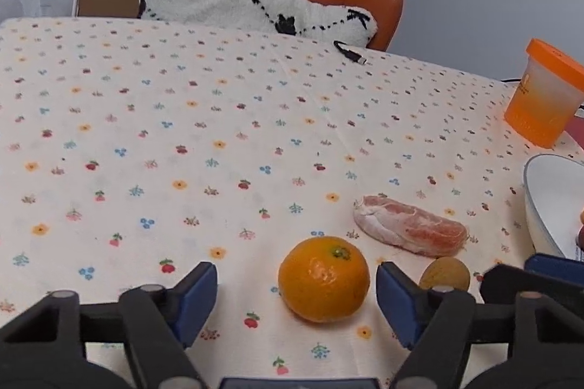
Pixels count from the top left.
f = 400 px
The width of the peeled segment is 2.4 cm.
